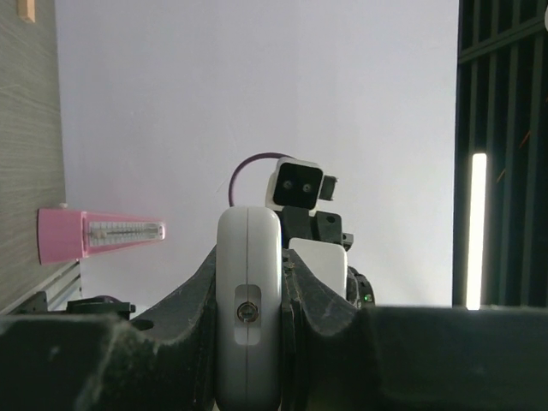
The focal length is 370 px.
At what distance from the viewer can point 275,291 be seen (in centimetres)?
9.3

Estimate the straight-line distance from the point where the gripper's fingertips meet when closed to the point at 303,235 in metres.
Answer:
0.151

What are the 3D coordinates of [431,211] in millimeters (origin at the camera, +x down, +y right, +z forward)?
(17, 401, 957)

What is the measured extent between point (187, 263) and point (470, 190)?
2.190 m

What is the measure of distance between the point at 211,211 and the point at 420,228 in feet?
1.749

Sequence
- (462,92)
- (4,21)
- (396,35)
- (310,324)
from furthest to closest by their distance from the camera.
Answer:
(462,92) > (396,35) > (4,21) > (310,324)

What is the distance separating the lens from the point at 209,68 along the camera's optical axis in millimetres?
802

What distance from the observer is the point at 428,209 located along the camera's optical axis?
3.131 feet

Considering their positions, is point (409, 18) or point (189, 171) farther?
point (409, 18)

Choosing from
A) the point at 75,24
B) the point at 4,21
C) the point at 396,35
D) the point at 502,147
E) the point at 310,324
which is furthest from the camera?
the point at 502,147

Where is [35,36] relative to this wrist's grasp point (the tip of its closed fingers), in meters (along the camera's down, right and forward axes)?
(-0.300, -0.389, 0.447)

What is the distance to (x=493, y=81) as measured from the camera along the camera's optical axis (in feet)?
7.099

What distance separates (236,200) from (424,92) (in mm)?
535

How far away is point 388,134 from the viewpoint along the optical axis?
91.1 cm

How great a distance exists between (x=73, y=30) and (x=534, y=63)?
7.086ft

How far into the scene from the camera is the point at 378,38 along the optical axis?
883 millimetres

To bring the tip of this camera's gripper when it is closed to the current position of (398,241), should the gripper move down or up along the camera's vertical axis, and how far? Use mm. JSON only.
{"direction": "down", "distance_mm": 71}

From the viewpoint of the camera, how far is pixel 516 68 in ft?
6.661

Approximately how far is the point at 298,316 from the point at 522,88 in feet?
8.099

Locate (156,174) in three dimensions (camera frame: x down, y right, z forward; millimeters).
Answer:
(-68, -256, 795)

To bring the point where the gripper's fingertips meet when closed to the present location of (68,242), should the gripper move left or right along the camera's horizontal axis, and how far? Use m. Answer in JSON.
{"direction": "left", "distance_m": 0.333}

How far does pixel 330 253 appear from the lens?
0.251 metres

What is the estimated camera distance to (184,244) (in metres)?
0.824

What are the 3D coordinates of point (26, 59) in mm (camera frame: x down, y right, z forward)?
(-228, -388, 560)

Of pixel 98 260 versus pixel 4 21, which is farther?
pixel 98 260

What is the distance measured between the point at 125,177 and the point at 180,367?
0.788m

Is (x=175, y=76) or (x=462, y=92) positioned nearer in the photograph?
(x=175, y=76)
